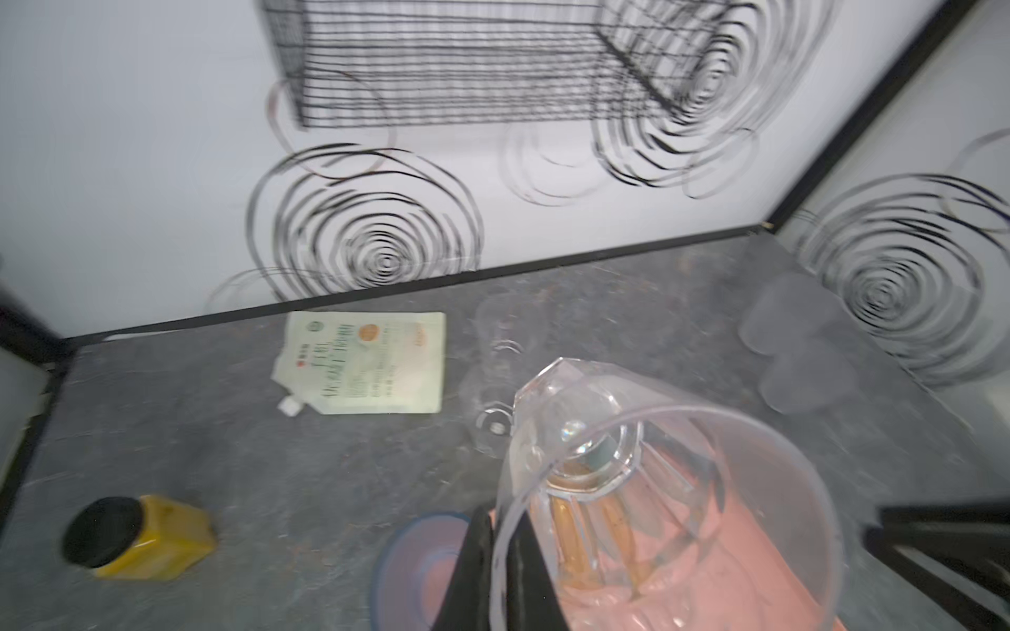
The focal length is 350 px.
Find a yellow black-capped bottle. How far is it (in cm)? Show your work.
Location: (142, 538)
Edges: (139, 579), (141, 496)
Span in the image = √((141 - 139)² + (579 - 496)²) = 83 px
Real span ≈ 6.8 cm
Distance = focal length · real span / span in the image = 350 · 6.8 / 83 = 28.7 cm
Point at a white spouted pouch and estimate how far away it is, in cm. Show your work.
Location: (366, 363)
Edges: (274, 363), (444, 363)
Span in the image = 444 - 274 = 170 px
Real span ≈ 21.2 cm
Distance = focal length · real span / span in the image = 350 · 21.2 / 170 = 43.6 cm
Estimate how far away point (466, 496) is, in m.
0.388
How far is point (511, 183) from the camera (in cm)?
50.9
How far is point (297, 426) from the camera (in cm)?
41.4
